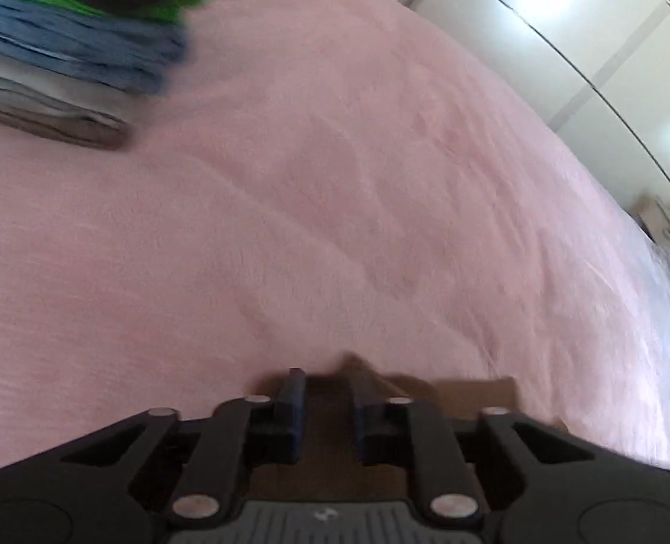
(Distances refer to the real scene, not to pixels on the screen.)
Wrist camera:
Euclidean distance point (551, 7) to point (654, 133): 31.1in
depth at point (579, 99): 66.6in
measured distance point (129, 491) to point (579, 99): 85.4in
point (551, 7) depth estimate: 57.3in
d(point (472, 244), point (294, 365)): 8.9in
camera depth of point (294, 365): 8.5in
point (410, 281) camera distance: 12.1in
